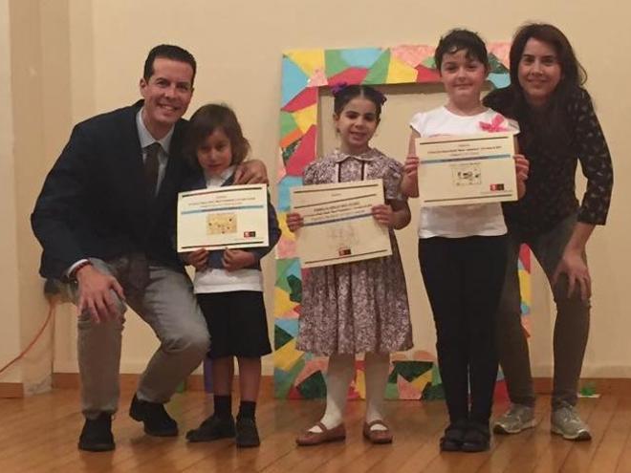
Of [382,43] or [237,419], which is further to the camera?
[382,43]

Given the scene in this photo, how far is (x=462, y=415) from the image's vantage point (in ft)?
8.63

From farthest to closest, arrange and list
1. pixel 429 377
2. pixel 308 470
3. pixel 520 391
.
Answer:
pixel 429 377 → pixel 520 391 → pixel 308 470

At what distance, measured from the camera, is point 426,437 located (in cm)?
281

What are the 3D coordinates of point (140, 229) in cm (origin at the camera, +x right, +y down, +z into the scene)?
(-50, -2, 280)

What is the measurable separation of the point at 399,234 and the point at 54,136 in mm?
1426

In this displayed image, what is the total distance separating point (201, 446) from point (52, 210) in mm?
764

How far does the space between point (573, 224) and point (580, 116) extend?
31 centimetres

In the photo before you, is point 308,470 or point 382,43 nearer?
point 308,470

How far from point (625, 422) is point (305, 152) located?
150cm

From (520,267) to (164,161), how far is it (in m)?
1.38

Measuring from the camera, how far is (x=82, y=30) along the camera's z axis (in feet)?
13.0

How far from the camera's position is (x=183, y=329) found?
2.71 m

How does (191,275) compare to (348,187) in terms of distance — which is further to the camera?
(191,275)

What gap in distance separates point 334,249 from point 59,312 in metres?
1.65

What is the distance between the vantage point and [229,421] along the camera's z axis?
285 cm

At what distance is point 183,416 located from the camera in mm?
3258

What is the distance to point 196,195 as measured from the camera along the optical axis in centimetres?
275

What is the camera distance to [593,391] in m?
3.49

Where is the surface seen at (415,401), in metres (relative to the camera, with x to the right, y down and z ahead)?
(0.36, 0.59, 3.51)

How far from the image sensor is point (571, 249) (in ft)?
8.71

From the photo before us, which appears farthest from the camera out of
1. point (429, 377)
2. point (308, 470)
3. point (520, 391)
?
point (429, 377)

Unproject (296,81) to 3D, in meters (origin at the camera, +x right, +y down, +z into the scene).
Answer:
(-0.07, -0.58, 3.73)
